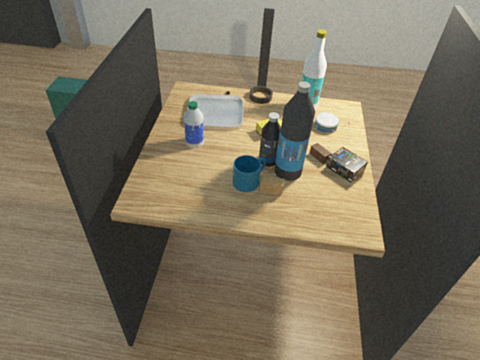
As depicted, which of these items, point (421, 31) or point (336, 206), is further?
point (421, 31)

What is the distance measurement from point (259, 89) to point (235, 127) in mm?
274

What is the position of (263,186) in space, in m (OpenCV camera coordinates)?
(0.070, 0.019, 1.133)

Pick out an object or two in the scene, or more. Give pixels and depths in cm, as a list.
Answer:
- bottle (316, 68): 131.5 cm
- box (271, 184): 112.2 cm

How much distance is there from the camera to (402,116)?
308.1 centimetres

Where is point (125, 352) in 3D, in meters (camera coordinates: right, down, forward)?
(-0.502, 0.758, 1.682)

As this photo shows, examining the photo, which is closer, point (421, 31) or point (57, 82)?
point (57, 82)

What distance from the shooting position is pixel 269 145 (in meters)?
1.168

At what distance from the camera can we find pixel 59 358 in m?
1.653

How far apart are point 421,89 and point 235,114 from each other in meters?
0.702

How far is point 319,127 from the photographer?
4.470 ft

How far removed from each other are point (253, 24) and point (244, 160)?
266.7 centimetres

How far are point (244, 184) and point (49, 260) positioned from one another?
4.547 ft

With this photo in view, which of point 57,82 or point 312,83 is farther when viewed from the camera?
point 57,82

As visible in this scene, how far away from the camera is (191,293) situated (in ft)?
6.223

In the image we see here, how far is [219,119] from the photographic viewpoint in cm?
139.0

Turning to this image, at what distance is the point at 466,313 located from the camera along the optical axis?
6.203ft

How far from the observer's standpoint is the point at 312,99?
1.401m
